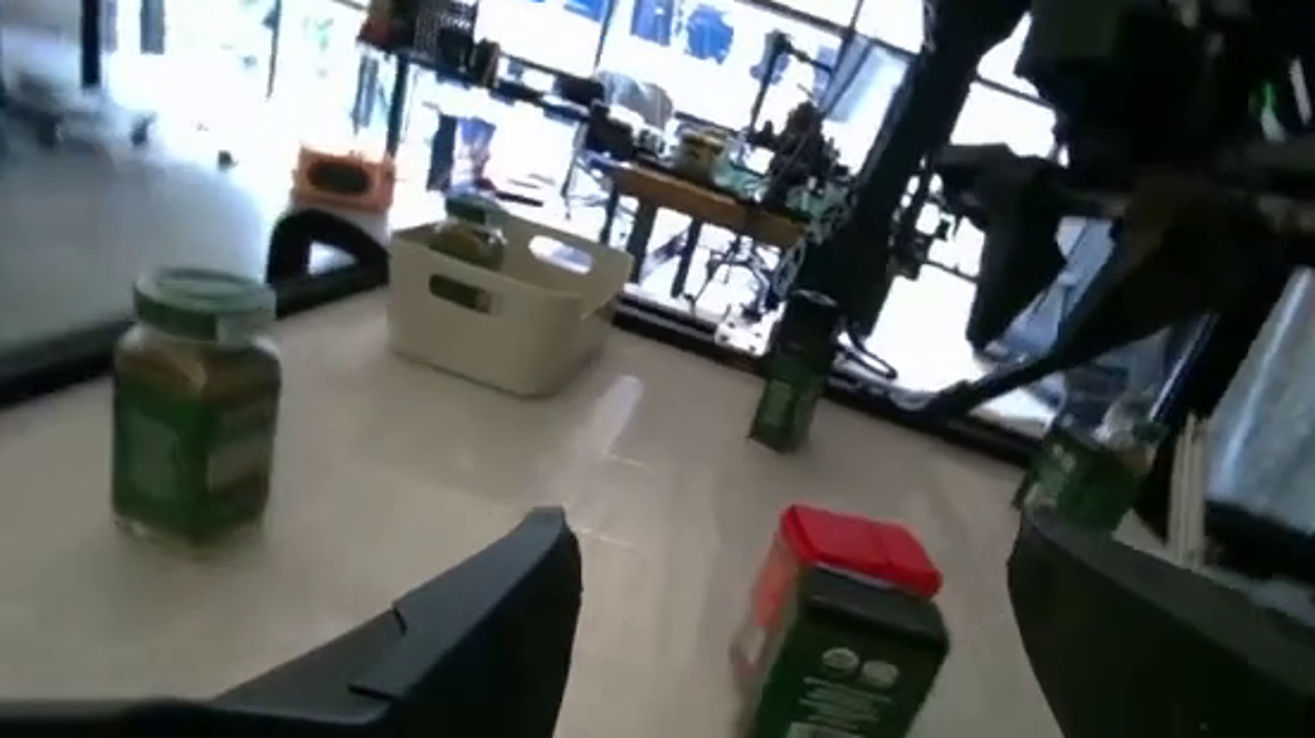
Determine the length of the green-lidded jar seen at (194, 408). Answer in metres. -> Approximately 0.123 m.
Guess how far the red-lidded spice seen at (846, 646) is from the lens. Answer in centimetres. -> That's 30.5 cm.
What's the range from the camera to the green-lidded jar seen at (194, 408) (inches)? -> Looks like 12.8 in.
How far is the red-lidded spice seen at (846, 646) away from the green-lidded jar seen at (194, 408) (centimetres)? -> That's roughly 29.0 cm.
